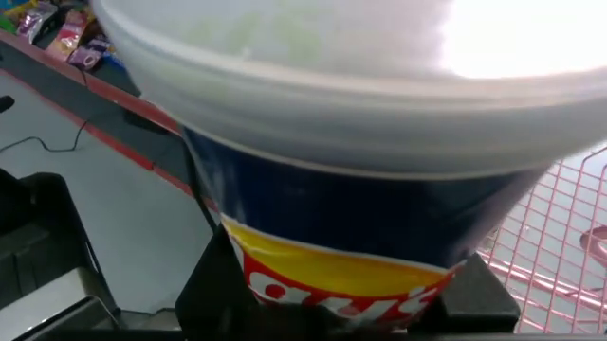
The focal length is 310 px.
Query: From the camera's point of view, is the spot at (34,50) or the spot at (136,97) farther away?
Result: the spot at (34,50)
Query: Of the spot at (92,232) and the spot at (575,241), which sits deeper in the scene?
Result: the spot at (92,232)
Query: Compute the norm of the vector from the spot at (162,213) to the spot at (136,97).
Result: 516 mm
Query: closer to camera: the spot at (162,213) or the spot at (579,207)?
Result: the spot at (579,207)
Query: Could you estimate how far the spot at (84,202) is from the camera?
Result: 1210 mm
